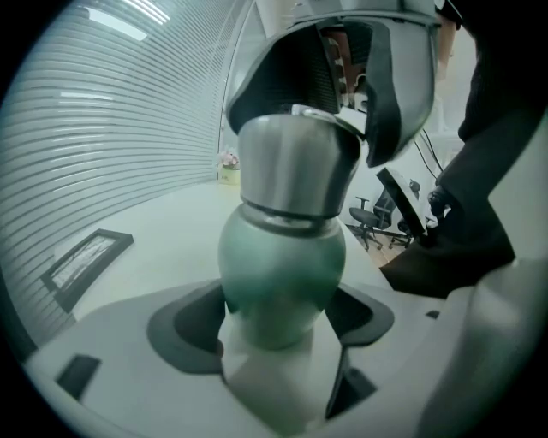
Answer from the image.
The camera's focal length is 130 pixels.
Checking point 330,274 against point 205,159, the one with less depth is point 330,274.
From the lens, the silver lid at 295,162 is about 49 mm away.
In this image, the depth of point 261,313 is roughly 69 mm.
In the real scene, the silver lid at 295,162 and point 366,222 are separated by 1719 mm, point to point.
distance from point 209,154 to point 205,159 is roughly 44 mm
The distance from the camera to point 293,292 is 61 mm.
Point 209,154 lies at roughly 613 mm from the camera.
